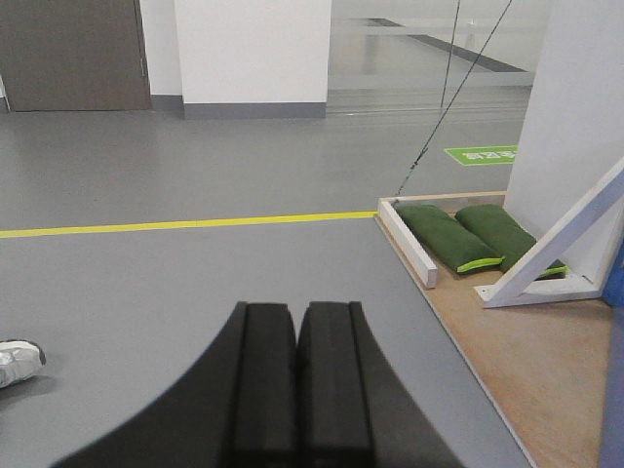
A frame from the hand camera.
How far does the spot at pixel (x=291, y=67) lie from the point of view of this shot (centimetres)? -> Around 314.4 centimetres
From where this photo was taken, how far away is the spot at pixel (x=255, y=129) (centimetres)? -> Around 305.8 centimetres
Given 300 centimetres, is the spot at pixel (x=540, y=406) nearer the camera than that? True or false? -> True
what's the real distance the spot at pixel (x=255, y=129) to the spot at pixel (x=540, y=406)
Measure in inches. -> Around 90.7 inches
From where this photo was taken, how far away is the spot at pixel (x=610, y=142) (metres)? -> Around 1.445 metres
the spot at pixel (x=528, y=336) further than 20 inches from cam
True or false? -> True
